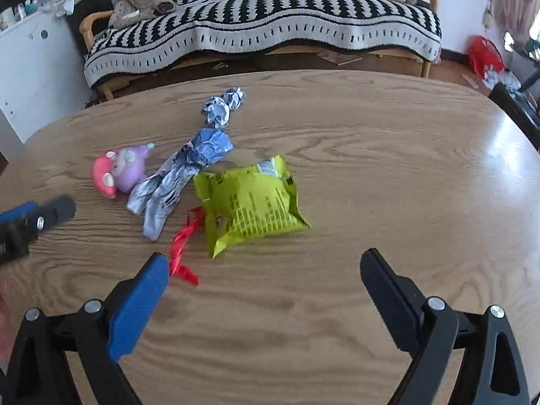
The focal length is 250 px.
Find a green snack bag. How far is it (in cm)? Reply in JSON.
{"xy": [251, 199], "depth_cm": 19.0}
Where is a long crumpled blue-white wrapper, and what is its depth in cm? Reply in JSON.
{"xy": [181, 176], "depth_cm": 23.5}
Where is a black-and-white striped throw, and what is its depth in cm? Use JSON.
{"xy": [264, 15], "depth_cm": 77.2}
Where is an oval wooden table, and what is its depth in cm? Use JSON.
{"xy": [385, 185], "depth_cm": 23.1}
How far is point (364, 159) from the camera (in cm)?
25.5
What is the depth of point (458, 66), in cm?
142.0
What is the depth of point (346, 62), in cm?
139.7
